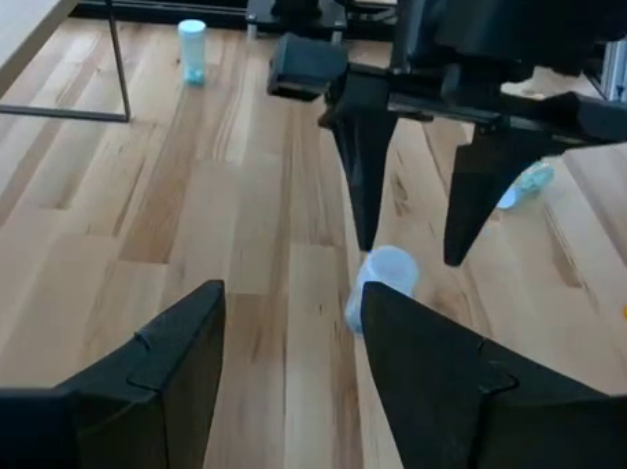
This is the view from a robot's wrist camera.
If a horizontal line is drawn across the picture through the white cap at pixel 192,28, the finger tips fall below it.
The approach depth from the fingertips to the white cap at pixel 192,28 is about 38.6 centimetres.
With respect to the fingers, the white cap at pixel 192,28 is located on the left.
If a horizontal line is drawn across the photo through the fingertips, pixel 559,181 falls above it.
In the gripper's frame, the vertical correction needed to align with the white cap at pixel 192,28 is 9.0 centimetres up.
